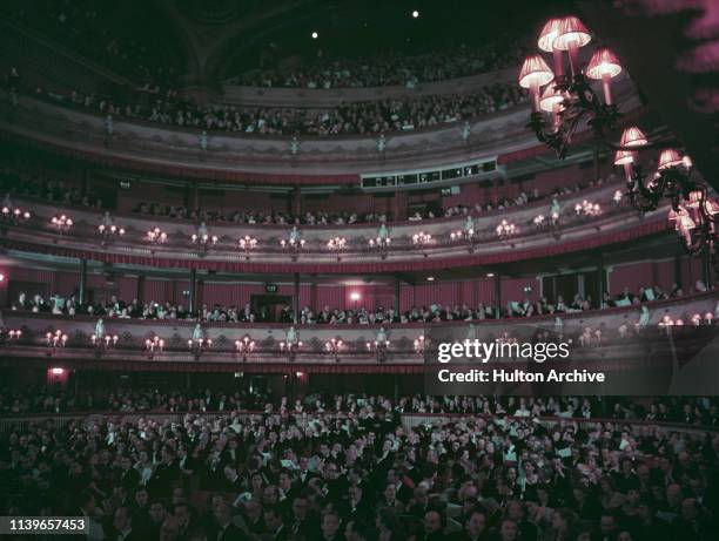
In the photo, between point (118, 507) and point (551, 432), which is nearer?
point (118, 507)

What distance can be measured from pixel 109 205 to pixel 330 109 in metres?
12.0

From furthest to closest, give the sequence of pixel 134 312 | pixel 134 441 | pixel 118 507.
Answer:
pixel 134 312, pixel 134 441, pixel 118 507

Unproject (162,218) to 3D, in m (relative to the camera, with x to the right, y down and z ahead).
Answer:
(-8.52, -2.24, 28.34)

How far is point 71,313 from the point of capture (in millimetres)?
25094

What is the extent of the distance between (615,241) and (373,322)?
10.7m

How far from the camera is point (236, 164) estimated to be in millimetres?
30344

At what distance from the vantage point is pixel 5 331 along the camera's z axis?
2281 centimetres

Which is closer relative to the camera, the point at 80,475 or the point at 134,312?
the point at 80,475

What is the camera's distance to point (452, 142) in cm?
2908

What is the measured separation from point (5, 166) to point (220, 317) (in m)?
10.8

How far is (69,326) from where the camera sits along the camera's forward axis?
2498cm

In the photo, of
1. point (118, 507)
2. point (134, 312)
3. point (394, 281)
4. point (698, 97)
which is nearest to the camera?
point (698, 97)

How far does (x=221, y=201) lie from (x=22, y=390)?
12.7m

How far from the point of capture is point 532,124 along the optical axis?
5.97 m

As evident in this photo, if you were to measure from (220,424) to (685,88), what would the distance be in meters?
20.1

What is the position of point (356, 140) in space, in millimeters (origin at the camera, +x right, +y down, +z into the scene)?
(-137, -6103, 30625)

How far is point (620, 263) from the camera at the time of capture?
88.4 feet

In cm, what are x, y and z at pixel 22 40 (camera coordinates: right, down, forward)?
(-1391, -952, 2705)

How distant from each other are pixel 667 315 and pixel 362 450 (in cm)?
988

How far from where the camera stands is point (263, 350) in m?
27.9

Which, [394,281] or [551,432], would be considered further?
[394,281]

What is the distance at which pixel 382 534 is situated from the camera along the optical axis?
7348mm
